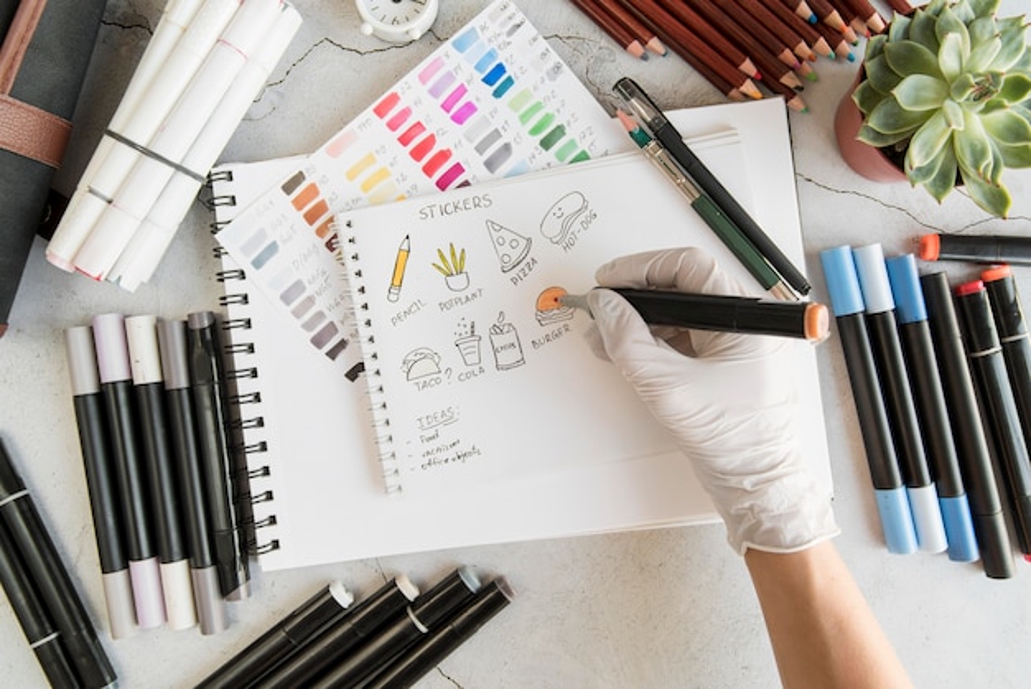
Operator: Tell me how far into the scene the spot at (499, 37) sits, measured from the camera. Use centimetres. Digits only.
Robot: 52.4
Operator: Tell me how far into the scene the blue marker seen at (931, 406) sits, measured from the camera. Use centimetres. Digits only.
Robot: 50.7
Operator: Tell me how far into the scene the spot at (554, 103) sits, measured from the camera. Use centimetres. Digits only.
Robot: 52.2
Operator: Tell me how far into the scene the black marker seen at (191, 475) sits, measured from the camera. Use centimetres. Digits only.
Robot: 51.4
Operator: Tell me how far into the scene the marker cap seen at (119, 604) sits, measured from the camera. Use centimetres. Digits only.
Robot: 52.0
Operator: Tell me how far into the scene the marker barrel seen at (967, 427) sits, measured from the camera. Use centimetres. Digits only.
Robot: 50.7
